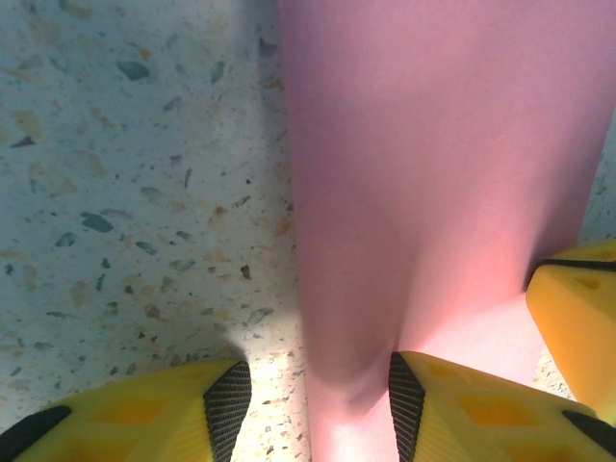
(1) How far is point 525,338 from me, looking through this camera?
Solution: I'd say 124 millimeters.
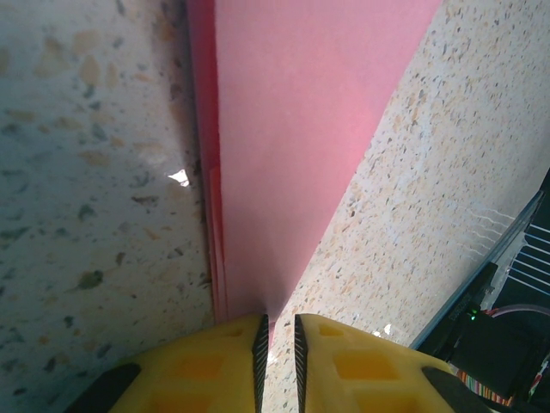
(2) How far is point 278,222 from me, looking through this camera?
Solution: I'd say 80 millimeters.
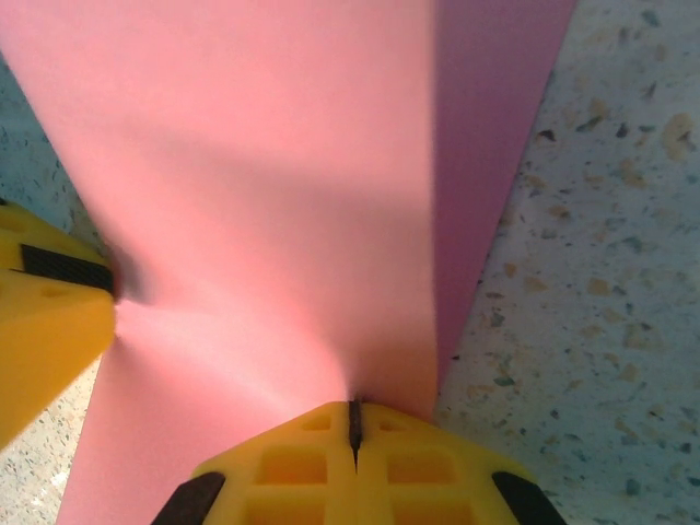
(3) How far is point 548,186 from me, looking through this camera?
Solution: I'd say 66 millimeters.
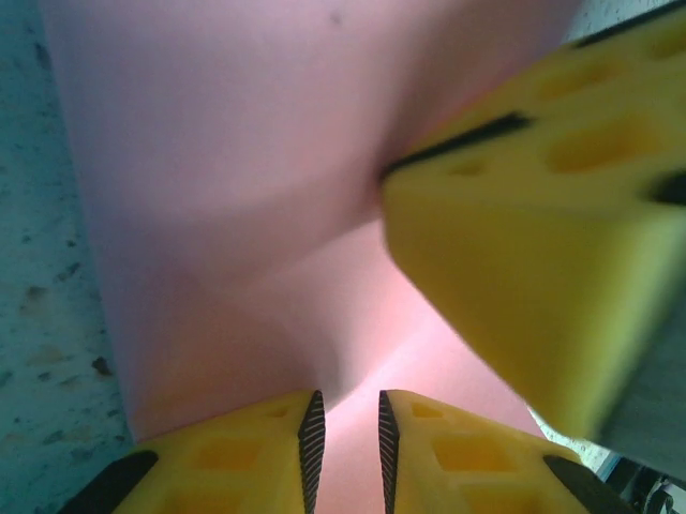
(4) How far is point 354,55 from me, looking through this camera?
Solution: I'd say 74 millimeters.
